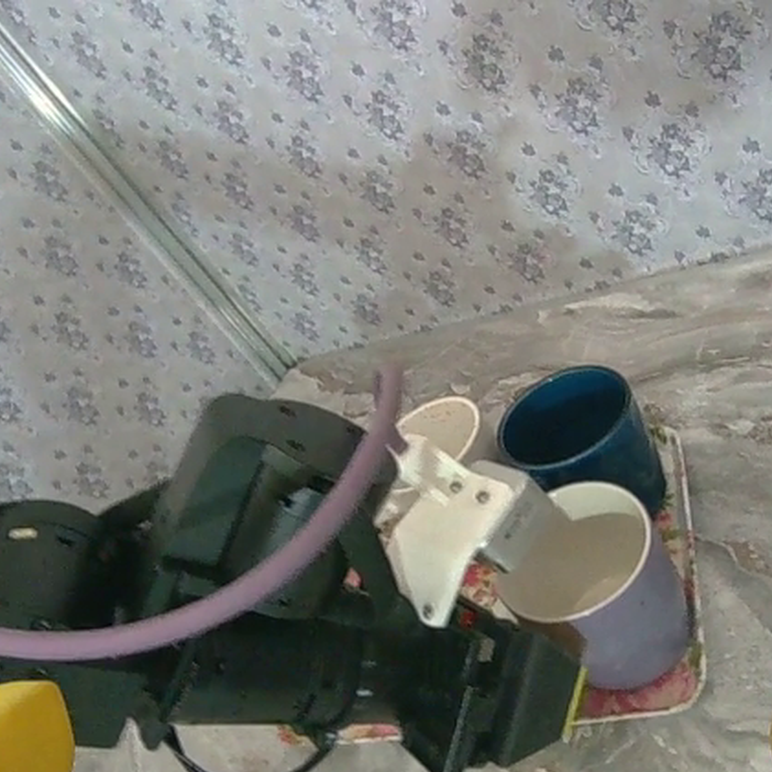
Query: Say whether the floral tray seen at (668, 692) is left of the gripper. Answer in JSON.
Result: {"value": false}
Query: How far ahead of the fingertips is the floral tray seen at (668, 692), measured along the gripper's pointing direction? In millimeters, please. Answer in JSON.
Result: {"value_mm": 215}
